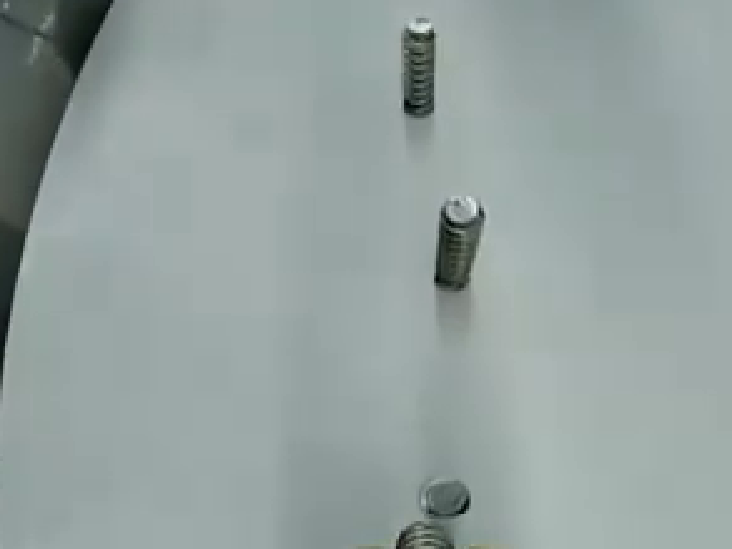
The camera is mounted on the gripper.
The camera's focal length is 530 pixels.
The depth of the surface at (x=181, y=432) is 0.213 m.
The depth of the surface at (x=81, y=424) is 0.218 m.
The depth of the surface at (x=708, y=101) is 0.269 m.
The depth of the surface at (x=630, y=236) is 0.234 m.
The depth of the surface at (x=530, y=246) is 0.235 m.
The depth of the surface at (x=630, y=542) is 0.177 m.
